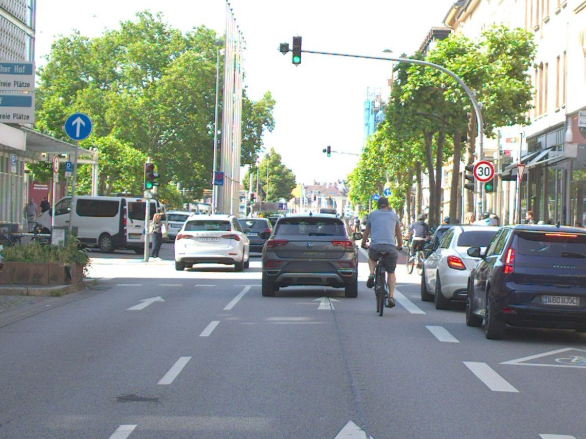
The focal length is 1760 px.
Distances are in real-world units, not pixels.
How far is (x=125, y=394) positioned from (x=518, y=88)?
137 feet

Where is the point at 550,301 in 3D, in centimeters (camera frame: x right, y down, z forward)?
(322, 102, 2196)

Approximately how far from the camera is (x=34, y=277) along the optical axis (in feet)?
109

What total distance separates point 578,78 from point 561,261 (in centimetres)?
4964

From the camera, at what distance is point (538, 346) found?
70.4 feet

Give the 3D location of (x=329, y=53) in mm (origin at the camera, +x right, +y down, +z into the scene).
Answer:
(1090, -4897, 52182)

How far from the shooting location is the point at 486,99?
181ft

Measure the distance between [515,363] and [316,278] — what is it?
42.0ft

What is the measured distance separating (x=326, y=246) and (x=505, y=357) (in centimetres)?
1207

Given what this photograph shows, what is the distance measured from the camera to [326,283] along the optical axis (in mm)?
31842

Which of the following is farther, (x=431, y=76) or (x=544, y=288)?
(x=431, y=76)

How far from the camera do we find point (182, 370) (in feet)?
56.2

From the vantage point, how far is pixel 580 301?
21.9 meters

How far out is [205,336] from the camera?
21.7 metres

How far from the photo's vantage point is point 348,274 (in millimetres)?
31429

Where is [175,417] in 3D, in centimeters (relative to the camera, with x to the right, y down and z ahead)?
(-88, 148, 1323)

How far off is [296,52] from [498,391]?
120 feet

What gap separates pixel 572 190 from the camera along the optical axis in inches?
2767

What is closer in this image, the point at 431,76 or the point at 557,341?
the point at 557,341

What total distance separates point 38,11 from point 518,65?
29629 millimetres
